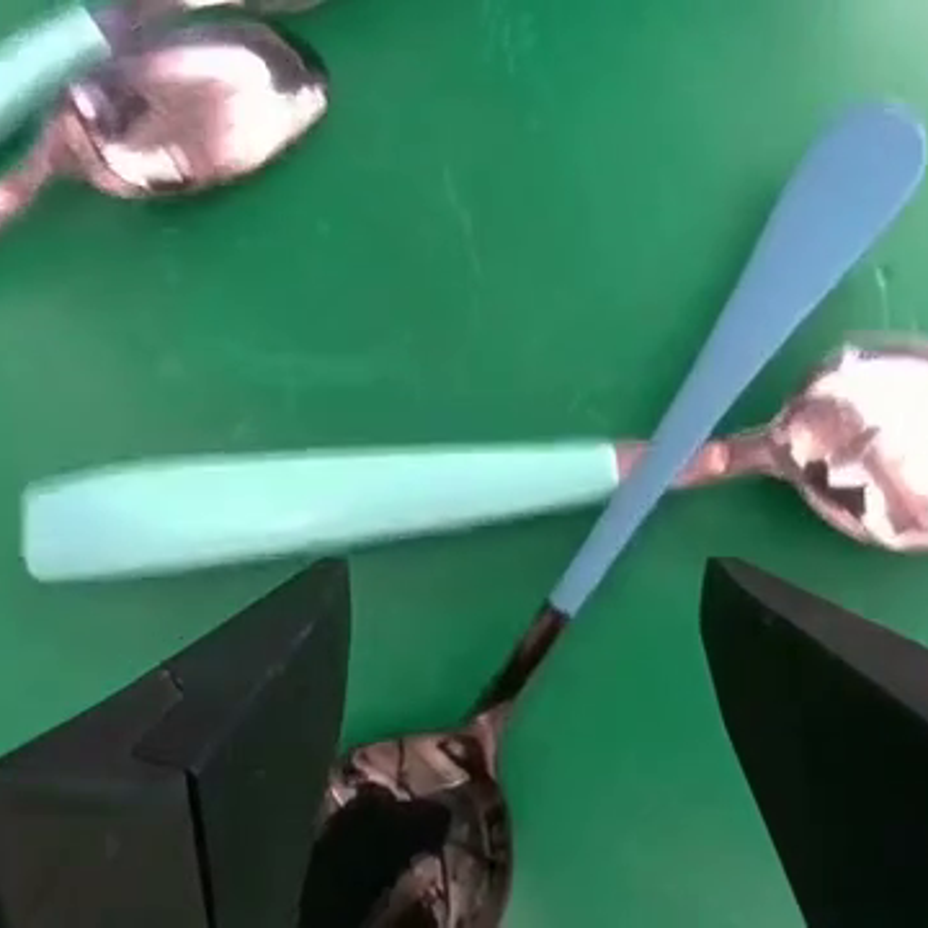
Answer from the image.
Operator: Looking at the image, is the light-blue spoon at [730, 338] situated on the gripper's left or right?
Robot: Right
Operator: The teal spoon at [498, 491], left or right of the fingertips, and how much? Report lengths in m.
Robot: Left by 0.005m
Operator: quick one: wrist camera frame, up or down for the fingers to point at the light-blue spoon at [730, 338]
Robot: Up
